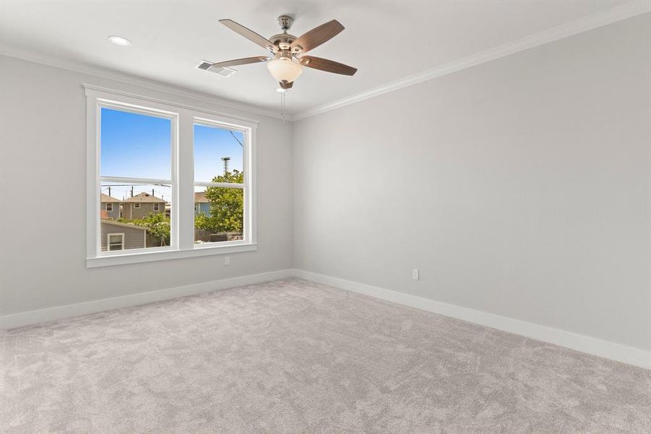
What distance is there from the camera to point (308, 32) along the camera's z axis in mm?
2301

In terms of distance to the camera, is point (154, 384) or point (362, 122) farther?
point (362, 122)

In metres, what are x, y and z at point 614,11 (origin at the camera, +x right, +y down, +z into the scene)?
(2.25, -1.60, 2.55)

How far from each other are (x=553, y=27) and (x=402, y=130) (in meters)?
1.70

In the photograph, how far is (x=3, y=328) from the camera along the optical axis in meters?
3.17

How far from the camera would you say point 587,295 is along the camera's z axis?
2.74 metres

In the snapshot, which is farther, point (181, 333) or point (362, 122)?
point (362, 122)

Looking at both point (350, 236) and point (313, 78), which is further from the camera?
point (350, 236)

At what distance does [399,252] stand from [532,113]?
6.69 feet

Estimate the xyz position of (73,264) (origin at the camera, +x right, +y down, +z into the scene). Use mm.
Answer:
(-2745, 515, 3566)

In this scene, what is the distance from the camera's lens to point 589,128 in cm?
273

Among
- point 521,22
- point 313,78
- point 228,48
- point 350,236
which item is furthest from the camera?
point 350,236

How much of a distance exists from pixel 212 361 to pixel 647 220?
3.49 metres

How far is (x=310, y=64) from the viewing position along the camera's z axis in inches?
109

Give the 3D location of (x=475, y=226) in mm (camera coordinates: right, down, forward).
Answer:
(1572, 94, 3428)

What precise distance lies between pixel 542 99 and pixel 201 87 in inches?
152

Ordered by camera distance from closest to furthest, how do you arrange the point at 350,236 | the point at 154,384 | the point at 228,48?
the point at 154,384 → the point at 228,48 → the point at 350,236

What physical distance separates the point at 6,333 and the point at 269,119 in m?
4.09

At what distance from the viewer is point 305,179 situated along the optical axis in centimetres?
545

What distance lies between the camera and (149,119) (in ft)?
14.0

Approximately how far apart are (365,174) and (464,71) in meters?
1.71

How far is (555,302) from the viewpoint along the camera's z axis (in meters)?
2.90

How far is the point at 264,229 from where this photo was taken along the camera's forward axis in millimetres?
5316
